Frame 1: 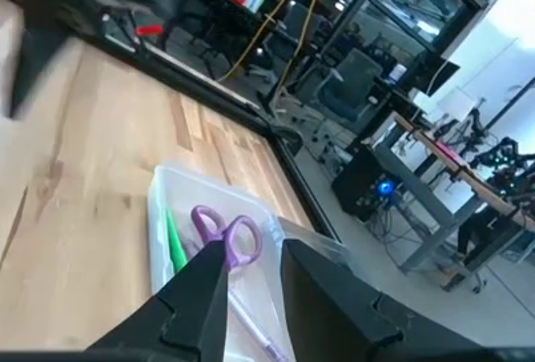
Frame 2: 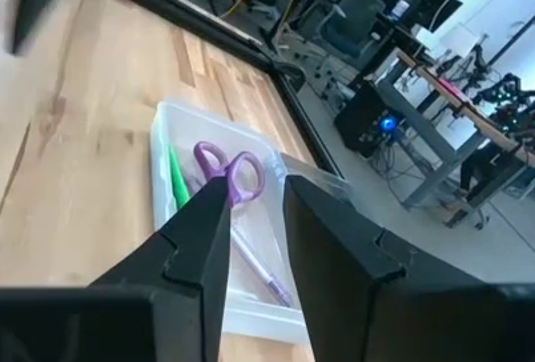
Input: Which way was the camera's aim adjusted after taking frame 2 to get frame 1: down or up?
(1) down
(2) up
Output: 2
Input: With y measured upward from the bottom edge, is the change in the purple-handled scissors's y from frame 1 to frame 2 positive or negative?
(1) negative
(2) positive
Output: 2
